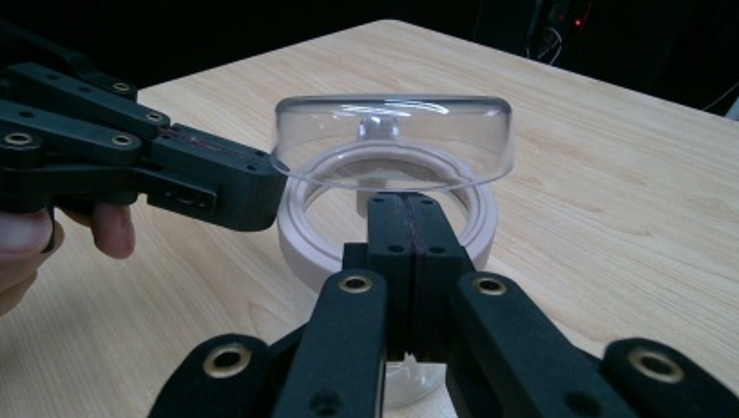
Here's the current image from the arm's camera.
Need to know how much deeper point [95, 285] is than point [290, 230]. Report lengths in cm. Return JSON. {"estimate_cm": 9.4}
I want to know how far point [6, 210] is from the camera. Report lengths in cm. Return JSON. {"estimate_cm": 10.2}
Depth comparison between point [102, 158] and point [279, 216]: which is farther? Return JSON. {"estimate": "point [279, 216]"}
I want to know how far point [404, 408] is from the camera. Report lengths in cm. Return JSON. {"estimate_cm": 17.6}
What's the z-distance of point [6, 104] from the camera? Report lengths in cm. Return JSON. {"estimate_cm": 10.3}
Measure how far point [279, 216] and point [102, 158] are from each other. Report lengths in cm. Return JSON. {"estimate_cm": 5.4}
